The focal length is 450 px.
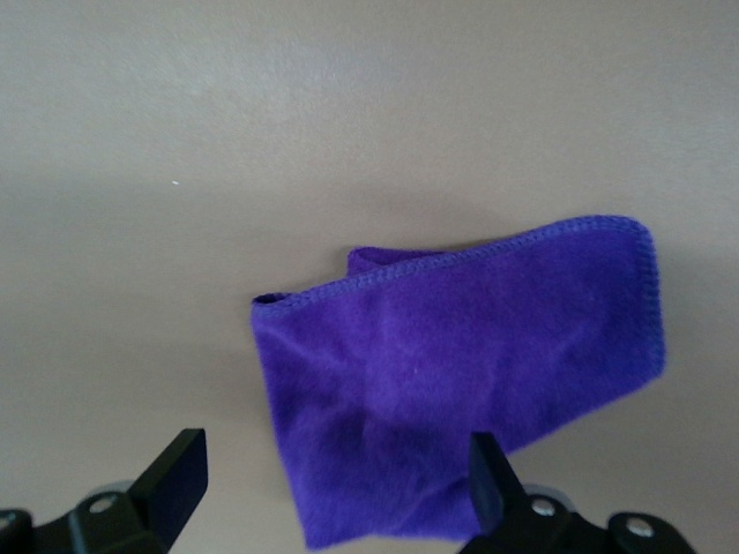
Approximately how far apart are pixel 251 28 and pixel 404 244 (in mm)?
109

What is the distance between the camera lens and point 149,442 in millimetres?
229

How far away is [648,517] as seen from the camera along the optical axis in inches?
3.79

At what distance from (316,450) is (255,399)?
0.142 ft

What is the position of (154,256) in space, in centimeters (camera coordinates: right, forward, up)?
(-10.2, 20.7, 1.0)

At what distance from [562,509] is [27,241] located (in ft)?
0.808

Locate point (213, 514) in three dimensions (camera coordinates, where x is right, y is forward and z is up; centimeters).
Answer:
(-8.5, 23.6, -12.5)

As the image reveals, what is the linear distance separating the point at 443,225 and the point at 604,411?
0.114 m

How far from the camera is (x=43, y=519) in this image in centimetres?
24.7

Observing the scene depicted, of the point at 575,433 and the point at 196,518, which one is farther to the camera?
the point at 196,518

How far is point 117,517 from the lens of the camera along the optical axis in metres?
0.100

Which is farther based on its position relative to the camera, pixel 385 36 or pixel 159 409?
pixel 159 409

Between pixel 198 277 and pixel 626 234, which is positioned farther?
pixel 198 277

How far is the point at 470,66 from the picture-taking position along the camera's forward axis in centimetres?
17.7

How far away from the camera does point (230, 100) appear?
188 mm

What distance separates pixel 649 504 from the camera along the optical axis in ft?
0.693

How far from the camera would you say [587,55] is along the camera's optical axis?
172mm

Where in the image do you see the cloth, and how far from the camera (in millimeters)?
(462, 369), 185 millimeters
